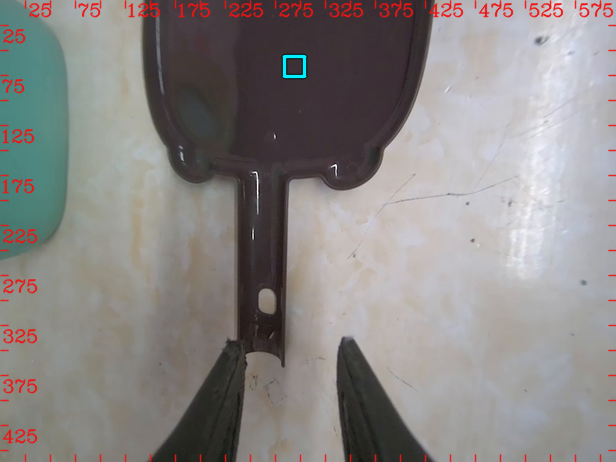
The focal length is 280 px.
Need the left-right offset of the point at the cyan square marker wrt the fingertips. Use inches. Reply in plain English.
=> 0.3 in right, approximately.
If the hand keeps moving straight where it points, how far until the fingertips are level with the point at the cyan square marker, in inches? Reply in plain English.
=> Estimated 4.6 in.
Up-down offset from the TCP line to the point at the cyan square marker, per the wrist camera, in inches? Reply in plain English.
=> Shift 3.1 in up to line up.
